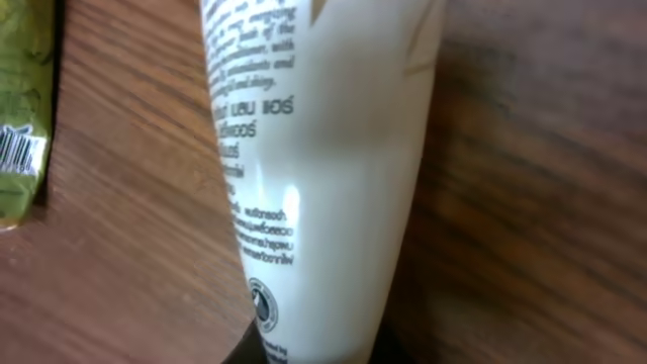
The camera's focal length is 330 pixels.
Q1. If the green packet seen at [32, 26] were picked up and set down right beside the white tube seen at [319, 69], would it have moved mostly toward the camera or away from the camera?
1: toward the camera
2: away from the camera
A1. 1

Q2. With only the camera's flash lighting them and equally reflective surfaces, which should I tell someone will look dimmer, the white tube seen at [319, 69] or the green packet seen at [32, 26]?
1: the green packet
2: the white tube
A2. 1

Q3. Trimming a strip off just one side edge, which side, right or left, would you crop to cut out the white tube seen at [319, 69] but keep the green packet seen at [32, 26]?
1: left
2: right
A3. 2

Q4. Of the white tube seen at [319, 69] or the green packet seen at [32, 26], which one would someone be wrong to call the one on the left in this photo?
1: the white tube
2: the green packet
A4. 1

